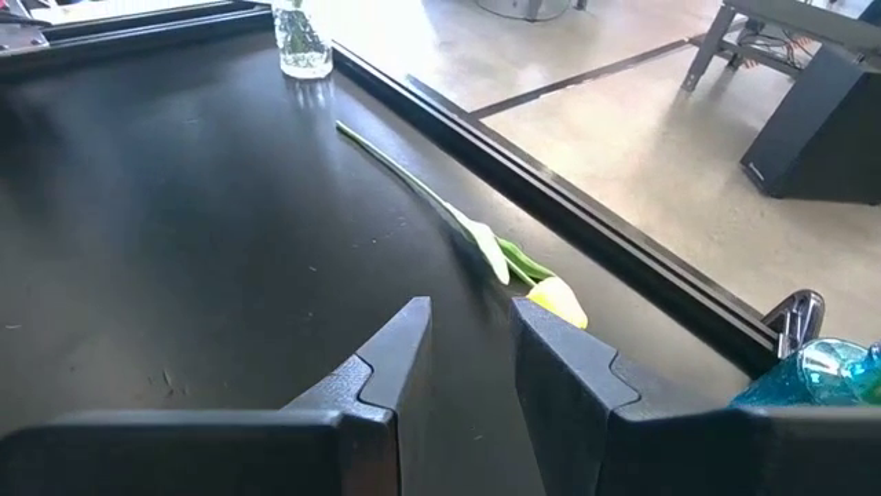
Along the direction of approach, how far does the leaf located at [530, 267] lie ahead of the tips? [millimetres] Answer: Roughly 226 millimetres.
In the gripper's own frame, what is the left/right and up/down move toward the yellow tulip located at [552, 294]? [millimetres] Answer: It's 69 millimetres right and 87 millimetres down in the gripper's frame.
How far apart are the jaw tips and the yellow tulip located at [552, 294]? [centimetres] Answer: Something like 21.6 centimetres.
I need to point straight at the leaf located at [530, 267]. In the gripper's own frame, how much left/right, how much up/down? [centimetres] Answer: The alignment correction needed for the leaf located at [530, 267] in the end effector's frame is 6.1 centimetres right and 8.5 centimetres down.
